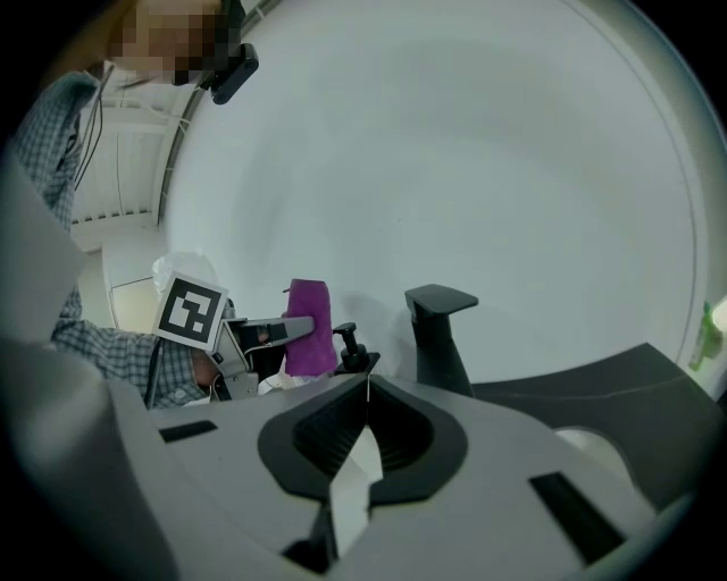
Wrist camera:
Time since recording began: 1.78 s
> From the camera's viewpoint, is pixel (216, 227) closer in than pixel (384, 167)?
nope
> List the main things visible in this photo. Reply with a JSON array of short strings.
["person in a checked shirt", "square black-and-white marker", "purple object", "grey gripper", "black pump-like object", "large white surface", "green object at the right edge"]
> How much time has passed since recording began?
1.78 s
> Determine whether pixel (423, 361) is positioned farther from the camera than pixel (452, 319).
nope
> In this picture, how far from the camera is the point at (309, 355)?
0.232 m or so.
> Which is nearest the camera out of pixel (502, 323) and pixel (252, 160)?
Pixel (502, 323) is closest.
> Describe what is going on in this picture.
A wide-angle camera on a grey and black gripper looks out over a large, plain white surface. On the left, a person in a checked shirt has a second gripper-like device at their hand, with a black-and-white marker attached and something purple at its jaws. A white ceiling and some cables can be seen behind the person.
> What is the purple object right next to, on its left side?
A grey gripper-like device with a square marker
